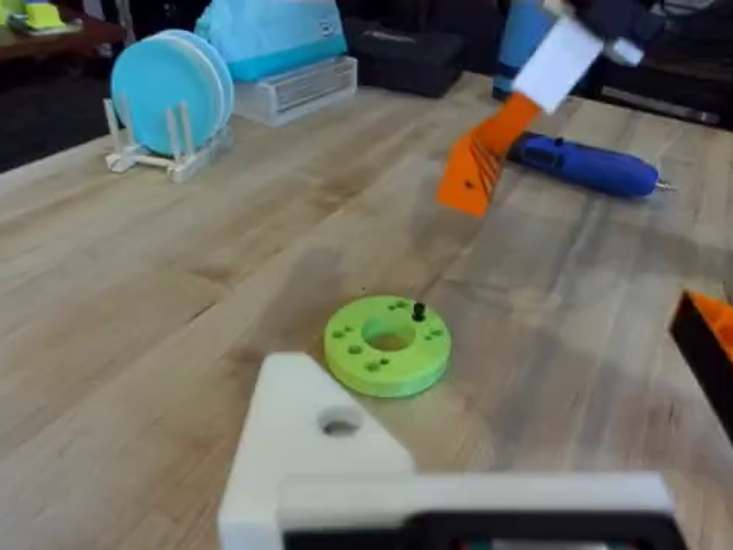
I'm curious how wide the disc at (x=387, y=344) is. (Unit: centimeters) Answer in JSON.
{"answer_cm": 9}
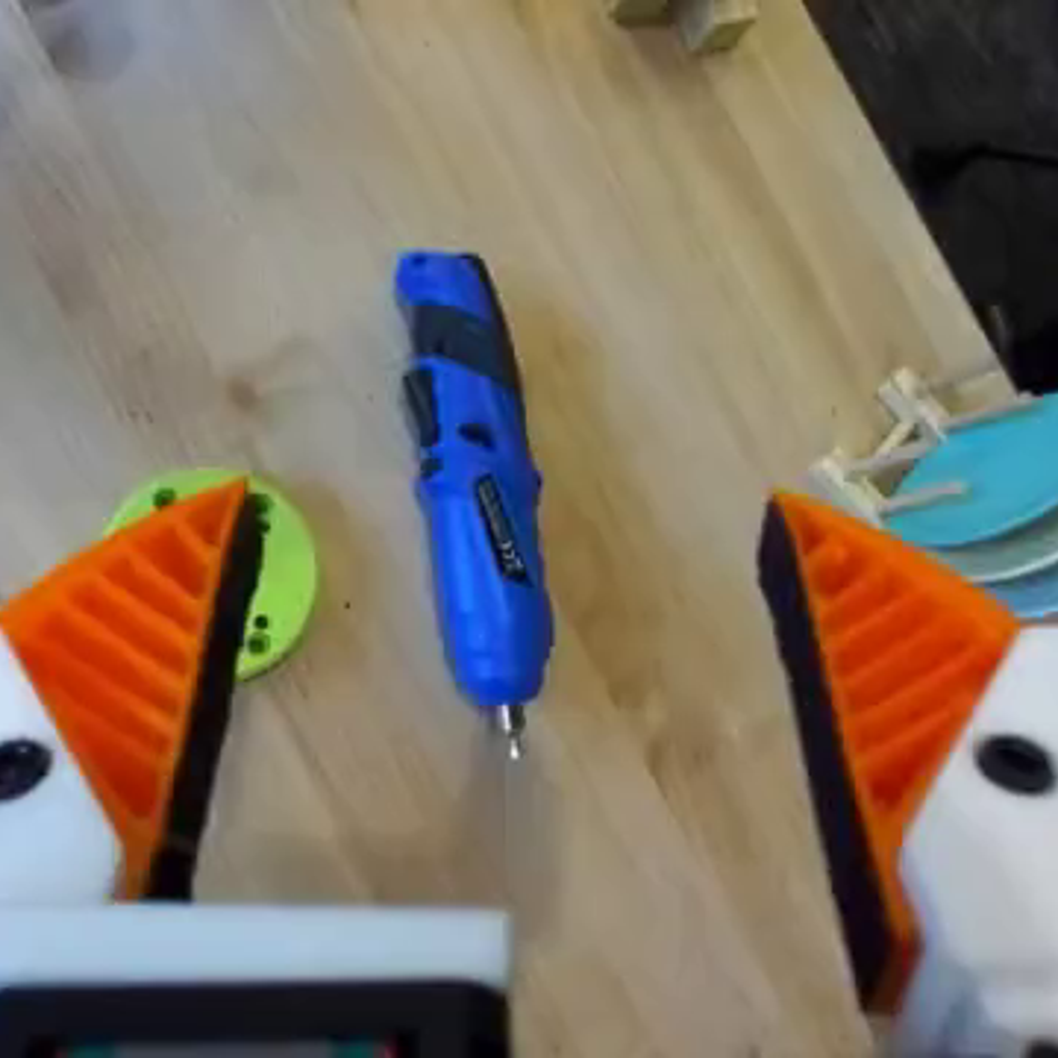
I'm curious how wide the screwdriver is. (Unit: centimeters) Answer in JSON.
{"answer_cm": 5}
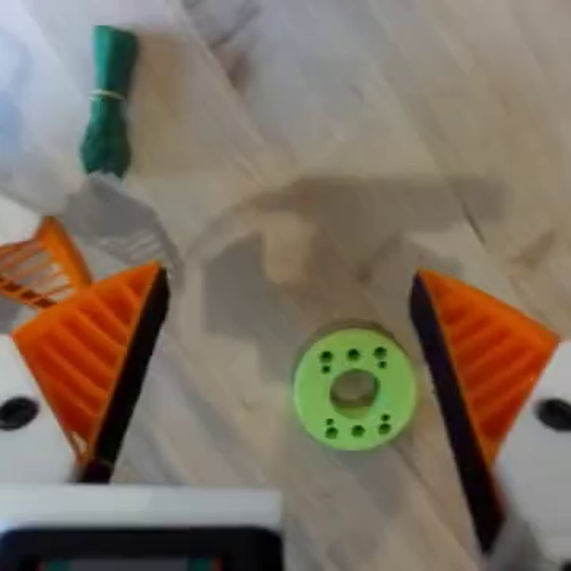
I'm curious how wide the lime green disc is. (Unit: centimeters) Answer in JSON.
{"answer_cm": 9}
